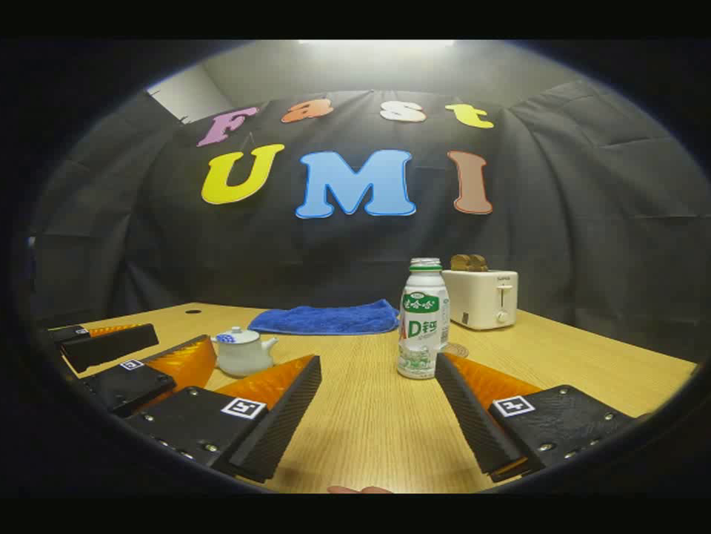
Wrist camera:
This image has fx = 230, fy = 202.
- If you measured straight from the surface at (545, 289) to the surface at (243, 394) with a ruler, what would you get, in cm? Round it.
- 79 centimetres
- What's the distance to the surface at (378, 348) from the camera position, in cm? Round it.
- 38 centimetres
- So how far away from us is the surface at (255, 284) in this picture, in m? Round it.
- 0.67 metres
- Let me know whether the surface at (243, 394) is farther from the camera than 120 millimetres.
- No
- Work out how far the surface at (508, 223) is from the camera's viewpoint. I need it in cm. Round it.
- 62 centimetres
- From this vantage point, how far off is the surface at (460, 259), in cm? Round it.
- 53 centimetres
